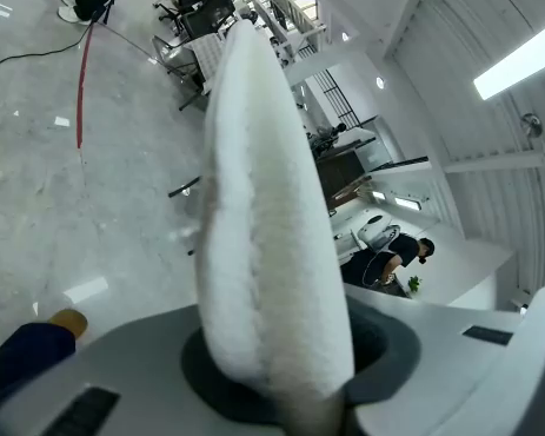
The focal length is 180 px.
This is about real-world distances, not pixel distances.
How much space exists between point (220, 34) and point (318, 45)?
4.629 feet

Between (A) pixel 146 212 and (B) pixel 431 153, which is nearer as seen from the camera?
(A) pixel 146 212

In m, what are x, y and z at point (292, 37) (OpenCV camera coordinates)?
(0.181, -2.190, 1.500)

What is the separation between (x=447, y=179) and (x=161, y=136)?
10.475ft

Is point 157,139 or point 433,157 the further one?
point 433,157

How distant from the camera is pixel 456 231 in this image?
2033 millimetres

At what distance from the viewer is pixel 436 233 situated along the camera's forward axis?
234.0 cm

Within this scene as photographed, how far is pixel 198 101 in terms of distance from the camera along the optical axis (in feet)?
5.606

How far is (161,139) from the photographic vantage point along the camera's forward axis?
1.041 metres

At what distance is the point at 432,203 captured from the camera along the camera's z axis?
255.8 cm

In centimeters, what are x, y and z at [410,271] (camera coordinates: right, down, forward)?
(192.8, 83.6, 209.2)

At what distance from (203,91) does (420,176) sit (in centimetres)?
332.7

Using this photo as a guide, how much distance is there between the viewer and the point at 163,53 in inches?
50.00

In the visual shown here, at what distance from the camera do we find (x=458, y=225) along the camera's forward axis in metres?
1.840

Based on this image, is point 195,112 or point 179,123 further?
point 195,112

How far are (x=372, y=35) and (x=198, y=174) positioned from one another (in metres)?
3.013

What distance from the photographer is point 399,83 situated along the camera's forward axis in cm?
160.9
